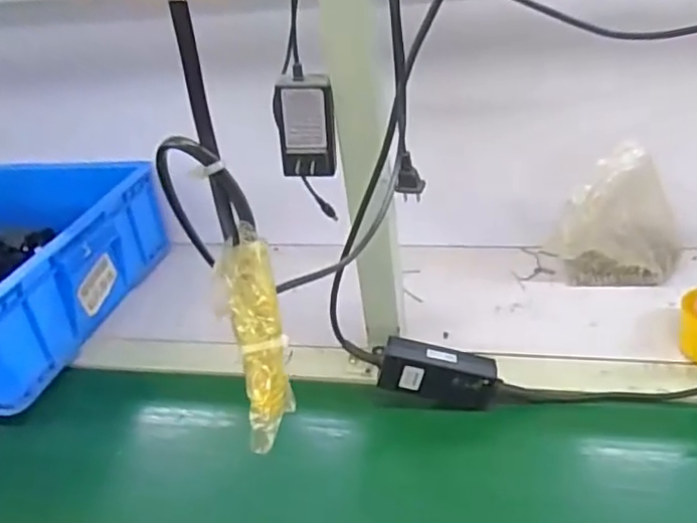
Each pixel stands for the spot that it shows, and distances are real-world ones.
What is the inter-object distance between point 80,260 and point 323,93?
435 millimetres

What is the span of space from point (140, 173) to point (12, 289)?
0.980 ft

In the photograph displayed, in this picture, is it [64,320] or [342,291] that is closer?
[342,291]

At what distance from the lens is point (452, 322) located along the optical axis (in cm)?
77.1

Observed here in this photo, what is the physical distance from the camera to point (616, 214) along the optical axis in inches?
29.24

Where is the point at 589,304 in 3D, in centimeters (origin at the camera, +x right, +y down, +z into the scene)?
(30.1, 5.3, 78.1)

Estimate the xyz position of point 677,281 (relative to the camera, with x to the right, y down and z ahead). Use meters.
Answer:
(0.415, 0.025, 0.786)

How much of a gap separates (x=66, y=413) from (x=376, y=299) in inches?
14.92

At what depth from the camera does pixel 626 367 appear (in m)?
0.68

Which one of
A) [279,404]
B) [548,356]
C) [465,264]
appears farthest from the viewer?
[465,264]

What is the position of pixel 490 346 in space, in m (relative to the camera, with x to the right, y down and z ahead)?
(0.165, 0.099, 0.732)

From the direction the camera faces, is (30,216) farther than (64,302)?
Yes

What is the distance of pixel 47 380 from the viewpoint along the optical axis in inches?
30.06

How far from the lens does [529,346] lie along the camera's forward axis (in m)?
0.73

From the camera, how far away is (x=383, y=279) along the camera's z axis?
0.64 meters

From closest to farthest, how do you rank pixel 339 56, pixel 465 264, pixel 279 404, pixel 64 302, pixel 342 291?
pixel 279 404
pixel 339 56
pixel 342 291
pixel 64 302
pixel 465 264

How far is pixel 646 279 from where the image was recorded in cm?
78.2

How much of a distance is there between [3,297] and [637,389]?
0.68m

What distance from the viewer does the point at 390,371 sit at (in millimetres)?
643

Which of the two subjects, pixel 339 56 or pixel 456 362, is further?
pixel 456 362

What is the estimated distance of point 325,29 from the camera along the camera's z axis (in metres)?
0.53

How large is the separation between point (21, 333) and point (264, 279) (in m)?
0.61

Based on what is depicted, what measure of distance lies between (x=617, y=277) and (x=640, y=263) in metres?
0.03
